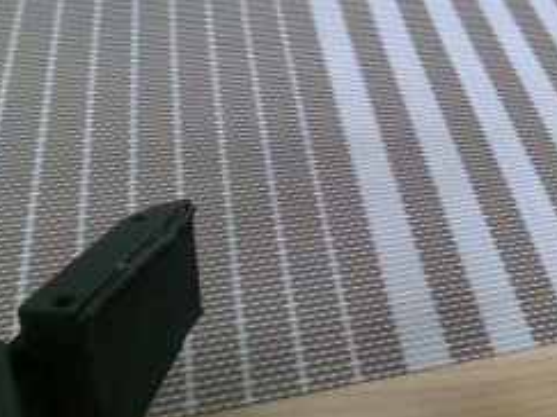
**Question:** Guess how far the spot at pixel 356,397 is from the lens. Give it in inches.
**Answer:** About 4.5 in.

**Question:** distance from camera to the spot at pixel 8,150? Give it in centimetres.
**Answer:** About 15.6 cm.

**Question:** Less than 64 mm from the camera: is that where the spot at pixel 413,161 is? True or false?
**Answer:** False.

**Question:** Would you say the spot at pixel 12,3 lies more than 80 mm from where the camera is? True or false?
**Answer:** True.

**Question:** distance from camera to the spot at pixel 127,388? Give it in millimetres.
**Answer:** 74 mm.

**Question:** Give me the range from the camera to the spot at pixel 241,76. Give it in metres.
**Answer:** I'd say 0.169 m.

